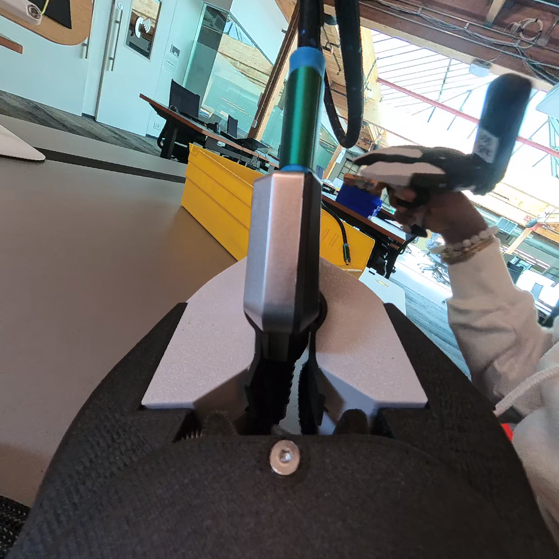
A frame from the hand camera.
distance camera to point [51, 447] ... 119mm
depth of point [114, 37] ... 3806mm
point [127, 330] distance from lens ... 190mm
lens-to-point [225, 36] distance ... 4616mm
